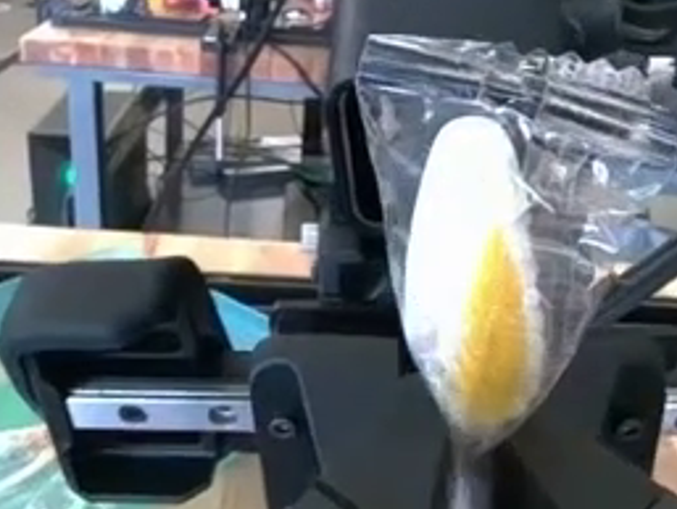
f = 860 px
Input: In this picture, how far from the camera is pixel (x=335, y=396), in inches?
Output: 6.4 inches
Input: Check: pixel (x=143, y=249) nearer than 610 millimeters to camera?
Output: nope
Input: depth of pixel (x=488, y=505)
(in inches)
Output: 3.6 inches
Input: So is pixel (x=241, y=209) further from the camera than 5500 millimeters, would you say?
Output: nope
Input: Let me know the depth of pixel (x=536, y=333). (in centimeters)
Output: 9.2 centimeters
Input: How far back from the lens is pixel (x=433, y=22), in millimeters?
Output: 173 millimeters
